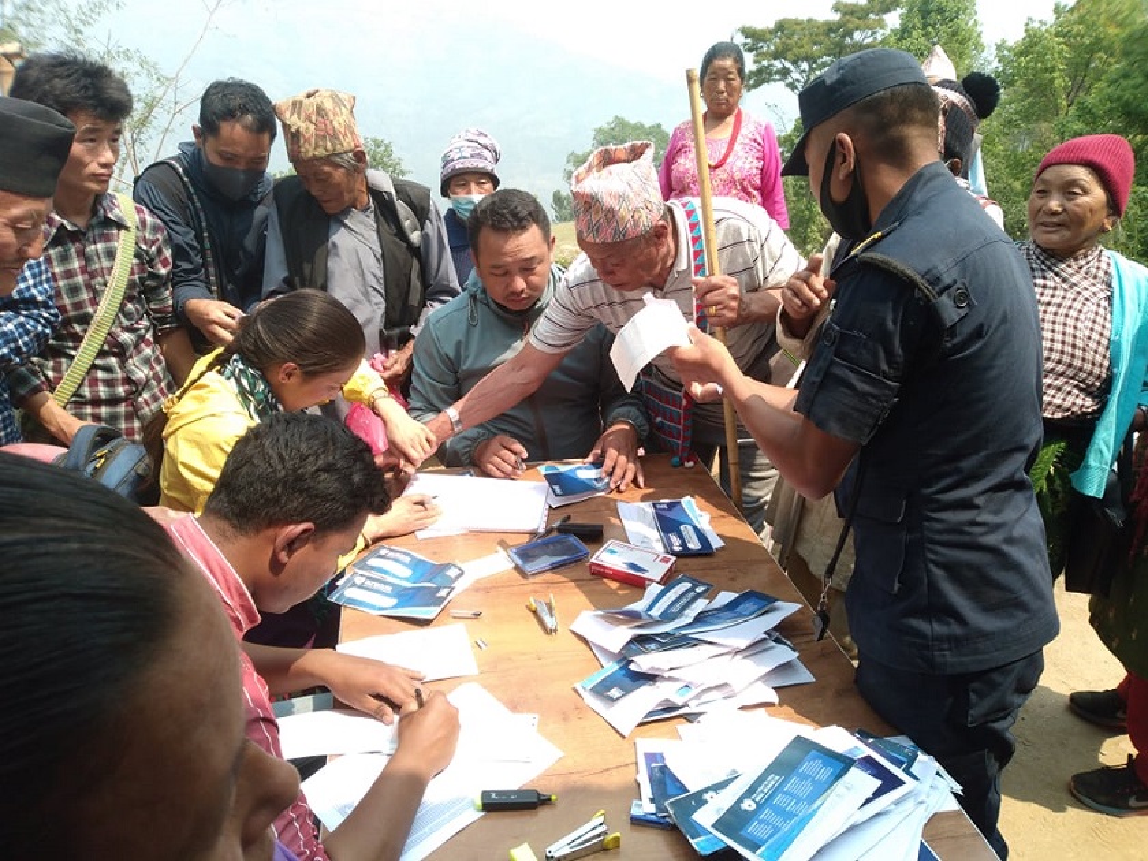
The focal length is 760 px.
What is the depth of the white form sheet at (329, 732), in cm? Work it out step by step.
Edges: (279, 735), (396, 729)
Actual span ≈ 23.0 cm
Span in the image = √((396 − 279)² + (735 − 729)²) = 117 px
Distance from the camera = focal length × actual span / span in the image = 760 × 23.0 / 117 = 149.4 cm
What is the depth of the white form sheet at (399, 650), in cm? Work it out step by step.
Edges: (337, 650), (468, 633)
Actual span ≈ 29.8 cm
Span in the image = √((468 − 337)² + (650 − 633)²) = 132 px
Distance from the camera = focal length × actual span / span in the image = 760 × 29.8 / 132 = 171.6 cm
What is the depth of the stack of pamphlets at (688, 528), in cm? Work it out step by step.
Edges: (617, 503), (723, 545)
Actual span ≈ 33.0 cm
Span in the image = √((723 − 617)² + (545 − 503)²) = 114 px
Distance from the camera = focal length × actual span / span in the image = 760 × 33.0 / 114 = 220.0 cm
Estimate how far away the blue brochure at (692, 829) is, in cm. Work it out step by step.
Edges: (705, 787), (705, 857)
Actual span ≈ 10.9 cm
Span in the image = 857 − 787 = 70 px
Distance from the camera = focal length × actual span / span in the image = 760 × 10.9 / 70 = 118.3 cm
